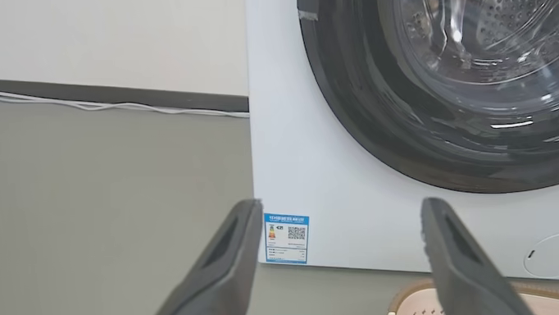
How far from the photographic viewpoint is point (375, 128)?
0.498 m

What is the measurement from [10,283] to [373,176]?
0.641 meters

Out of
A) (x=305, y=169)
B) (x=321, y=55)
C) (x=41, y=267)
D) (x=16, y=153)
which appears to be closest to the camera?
(x=321, y=55)

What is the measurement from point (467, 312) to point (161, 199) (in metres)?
0.914

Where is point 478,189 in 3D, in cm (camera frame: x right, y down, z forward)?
(27.2, 4.4, 52.0)

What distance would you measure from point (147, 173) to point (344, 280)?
558mm

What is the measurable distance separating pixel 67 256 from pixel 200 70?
26.95 inches

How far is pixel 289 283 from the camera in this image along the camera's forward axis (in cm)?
71.1

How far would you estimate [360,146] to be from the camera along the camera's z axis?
54.7 centimetres

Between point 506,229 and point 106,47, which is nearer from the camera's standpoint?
point 506,229

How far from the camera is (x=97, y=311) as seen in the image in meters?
0.691

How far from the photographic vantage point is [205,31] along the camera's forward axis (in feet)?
4.008

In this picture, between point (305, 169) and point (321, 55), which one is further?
point (305, 169)

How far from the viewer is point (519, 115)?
19.22 inches

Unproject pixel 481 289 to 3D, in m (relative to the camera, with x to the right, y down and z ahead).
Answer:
(0.038, 0.025, 0.070)

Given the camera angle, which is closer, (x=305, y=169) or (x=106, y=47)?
(x=305, y=169)

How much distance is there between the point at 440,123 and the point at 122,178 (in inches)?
30.02

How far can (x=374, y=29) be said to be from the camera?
1.476 ft

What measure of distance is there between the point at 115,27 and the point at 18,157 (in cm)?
44.5

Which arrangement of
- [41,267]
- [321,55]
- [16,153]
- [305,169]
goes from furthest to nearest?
[16,153], [41,267], [305,169], [321,55]

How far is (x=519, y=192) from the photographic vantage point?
514 millimetres

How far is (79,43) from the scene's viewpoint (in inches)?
51.52

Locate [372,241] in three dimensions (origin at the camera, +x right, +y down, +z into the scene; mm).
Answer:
(153, 140, 650)
